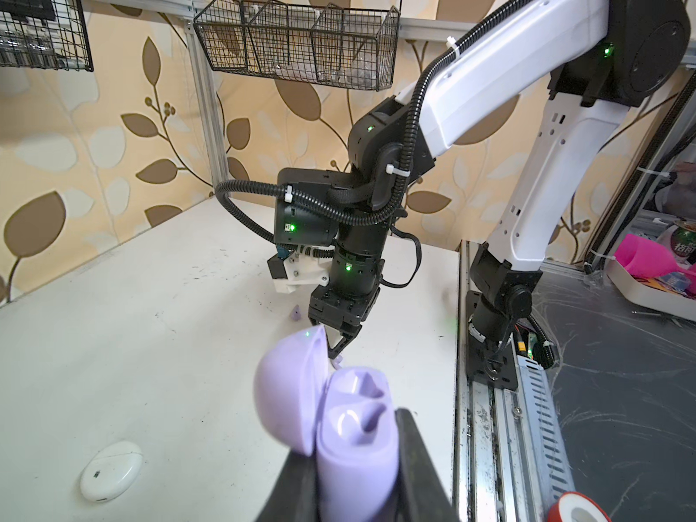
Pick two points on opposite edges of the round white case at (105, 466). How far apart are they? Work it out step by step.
True size ≈ 4.8 cm
Edge pixels: (94, 455), (127, 488)
Size in the image = √((127 - 94)² + (488 - 455)²) = 47 px
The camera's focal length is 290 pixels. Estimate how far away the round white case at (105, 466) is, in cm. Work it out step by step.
Depth = focal length · true size / size in the image = 290 · 4.8 / 47 = 29.6 cm
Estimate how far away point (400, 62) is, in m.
0.618
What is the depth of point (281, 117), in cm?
76.3
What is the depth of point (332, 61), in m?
0.581
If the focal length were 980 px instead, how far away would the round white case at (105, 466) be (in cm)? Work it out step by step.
Depth = focal length · true size / size in the image = 980 · 4.8 / 47 = 100.1 cm
